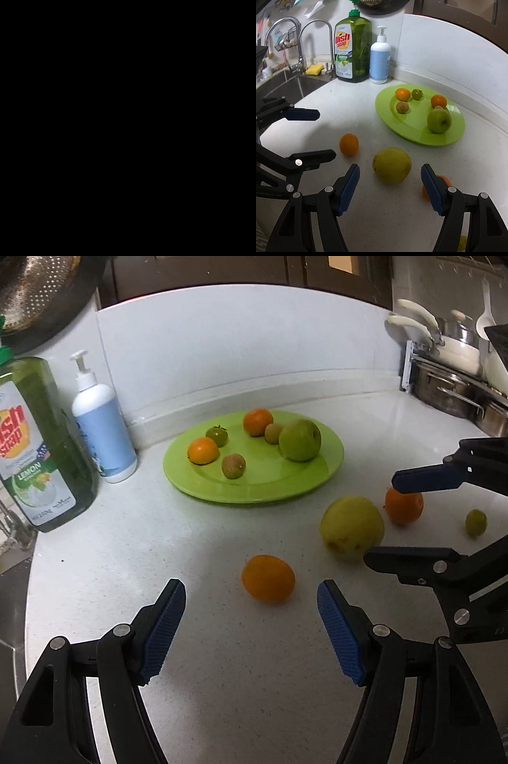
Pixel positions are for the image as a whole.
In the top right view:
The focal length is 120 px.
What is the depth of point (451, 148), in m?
0.221
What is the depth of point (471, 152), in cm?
21.9
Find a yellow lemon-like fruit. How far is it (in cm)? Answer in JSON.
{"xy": [392, 164], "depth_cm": 14.0}
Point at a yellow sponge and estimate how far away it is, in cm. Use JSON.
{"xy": [314, 70], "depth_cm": 42.3}
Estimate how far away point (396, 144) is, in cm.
21.3
